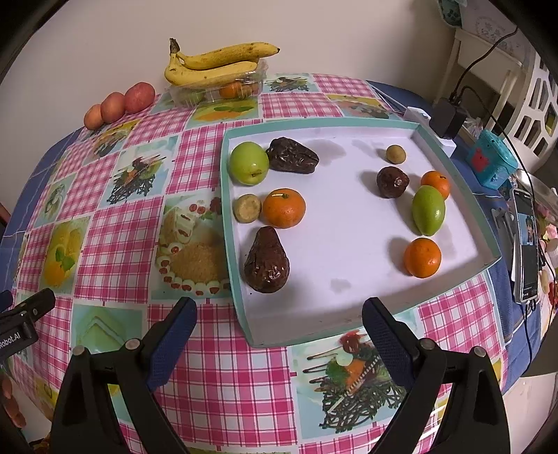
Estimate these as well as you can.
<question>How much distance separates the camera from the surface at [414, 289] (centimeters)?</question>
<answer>around 16.5 centimeters</answer>
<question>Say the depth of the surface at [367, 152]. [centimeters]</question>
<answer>around 24.4 centimeters</answer>
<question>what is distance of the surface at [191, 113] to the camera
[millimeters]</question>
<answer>around 303 millimeters</answer>
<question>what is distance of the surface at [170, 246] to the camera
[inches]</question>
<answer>around 7.5 inches</answer>
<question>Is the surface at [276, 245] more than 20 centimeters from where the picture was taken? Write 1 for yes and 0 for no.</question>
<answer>0</answer>
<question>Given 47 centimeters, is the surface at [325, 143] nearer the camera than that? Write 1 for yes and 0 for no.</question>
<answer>1</answer>
